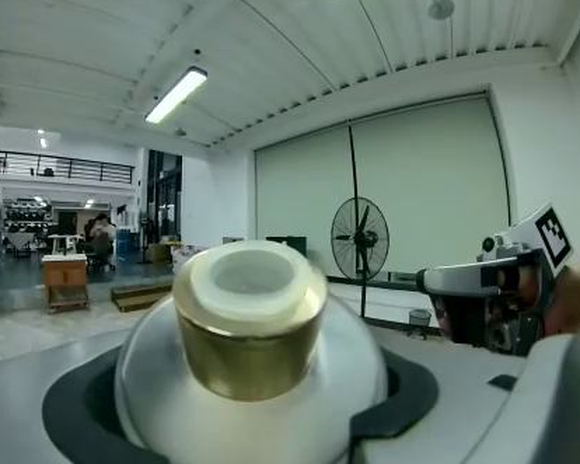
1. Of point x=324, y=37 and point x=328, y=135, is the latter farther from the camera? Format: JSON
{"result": true}
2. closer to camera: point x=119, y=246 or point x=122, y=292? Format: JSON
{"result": "point x=122, y=292"}
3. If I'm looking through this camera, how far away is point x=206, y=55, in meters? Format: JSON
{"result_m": 1.58}
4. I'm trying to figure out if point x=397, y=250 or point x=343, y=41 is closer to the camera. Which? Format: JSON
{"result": "point x=343, y=41"}
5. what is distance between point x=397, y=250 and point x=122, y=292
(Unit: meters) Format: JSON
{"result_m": 3.87}
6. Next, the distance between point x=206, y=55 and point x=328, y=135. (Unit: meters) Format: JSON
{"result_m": 1.93}
